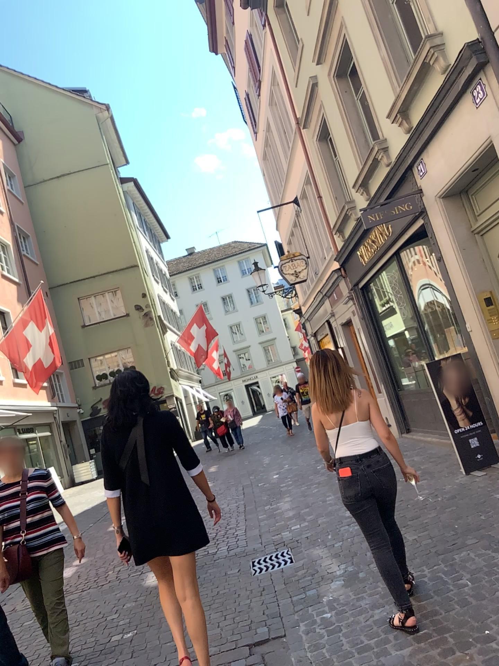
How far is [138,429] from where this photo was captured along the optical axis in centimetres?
294

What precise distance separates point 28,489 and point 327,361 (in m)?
2.19

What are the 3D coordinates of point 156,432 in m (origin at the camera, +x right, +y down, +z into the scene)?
(-0.51, 0.54, 2.98)

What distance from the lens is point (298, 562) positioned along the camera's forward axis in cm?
447

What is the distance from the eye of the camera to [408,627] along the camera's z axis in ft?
9.47

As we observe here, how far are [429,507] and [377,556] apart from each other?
2.03 metres

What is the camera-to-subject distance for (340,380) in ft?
10.5

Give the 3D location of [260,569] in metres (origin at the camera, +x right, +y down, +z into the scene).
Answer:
(0.08, 1.94, 4.52)

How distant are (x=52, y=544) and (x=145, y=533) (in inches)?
47.2

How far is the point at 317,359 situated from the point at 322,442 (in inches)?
19.5

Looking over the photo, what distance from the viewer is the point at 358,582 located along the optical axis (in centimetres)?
376

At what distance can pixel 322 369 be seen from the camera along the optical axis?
3.22 m

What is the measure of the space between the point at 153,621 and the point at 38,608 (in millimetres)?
872

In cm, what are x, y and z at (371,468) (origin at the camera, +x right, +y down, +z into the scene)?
(67, 76, 309)

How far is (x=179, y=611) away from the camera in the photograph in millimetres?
3010

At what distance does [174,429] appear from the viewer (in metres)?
3.10

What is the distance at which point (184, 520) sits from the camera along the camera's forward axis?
112 inches
